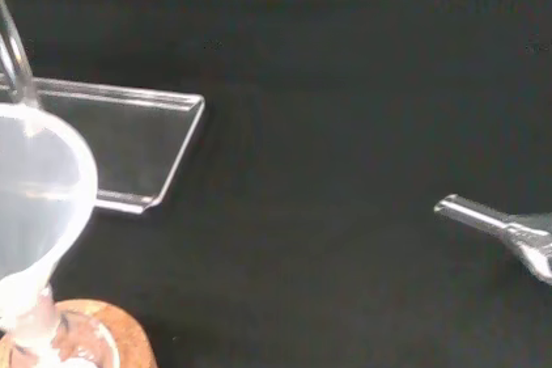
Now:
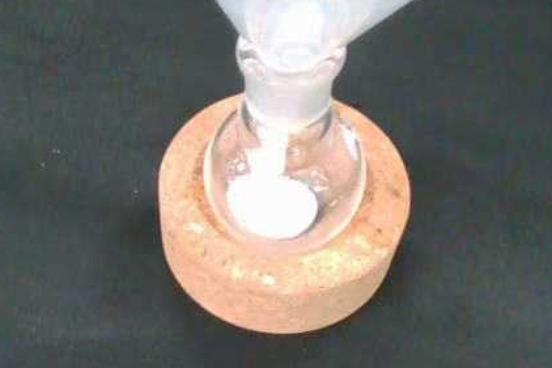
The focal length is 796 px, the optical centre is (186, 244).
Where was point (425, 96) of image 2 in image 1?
[193, 280]
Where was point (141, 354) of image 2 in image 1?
out of view
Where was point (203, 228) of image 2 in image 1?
out of view
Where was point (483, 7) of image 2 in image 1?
[238, 205]
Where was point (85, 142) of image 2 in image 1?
out of view
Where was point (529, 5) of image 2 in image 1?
[270, 199]
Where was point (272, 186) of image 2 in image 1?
out of view
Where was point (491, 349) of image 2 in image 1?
out of view
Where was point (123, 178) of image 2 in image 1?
out of view
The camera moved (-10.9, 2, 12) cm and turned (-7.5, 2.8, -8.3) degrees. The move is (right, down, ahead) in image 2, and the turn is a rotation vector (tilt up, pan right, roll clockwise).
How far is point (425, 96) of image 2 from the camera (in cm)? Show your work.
Match in image 1: (193, 280)
Lens distortion: small
With the camera's turn undone = (193, 280) rotated by (7.5, -2.8, 8.3) degrees = (156, 174)
Shift in x = 156 − 425 = -269 px
Pixels from centre = 156 − 186 = -30 px
Depth = (focal length × move right − pixels from centre × move ahead) ÷ shift = (796 × (-10.9) − (-30) × 12) ÷ (-269) = (-8676.4 − (-360)) ÷ (-269) = -8316.4 ÷ (-269) = 30.9 cm
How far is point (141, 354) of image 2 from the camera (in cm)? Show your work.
Match in image 1: out of view, so can't triangulate
Estimated depth ≈ 25.4 cm
